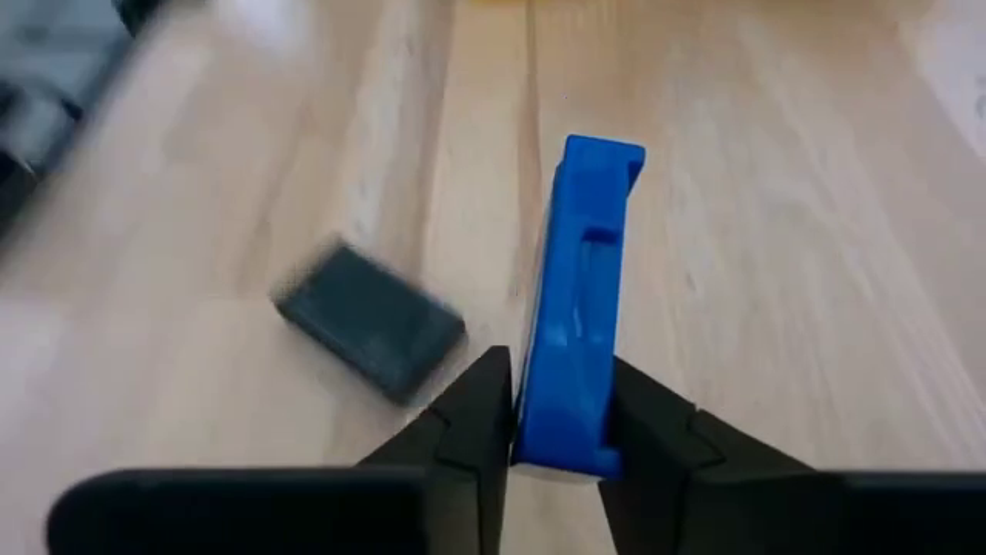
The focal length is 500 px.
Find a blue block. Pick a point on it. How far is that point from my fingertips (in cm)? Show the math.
Where the fingertips would meet: pixel (544, 365), depth ~ 10.9 cm
Blue block: pixel (566, 390), depth ~ 7.7 cm
Forward = object depth - fingertip depth = 7.7 - 10.9 = -3.2 cm
Right of the fingertips ~ 0.0 cm
Down from the fingertips ~ -0.1 cm
Total distance = sqrt(forward**2 + right**2 + down**2) = sqrt((-3.2)**2 + 0.0**2 + (-0.1)**2) = 3.2 cm
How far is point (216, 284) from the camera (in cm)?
19.5
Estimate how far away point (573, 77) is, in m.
0.25
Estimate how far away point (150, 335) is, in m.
0.18
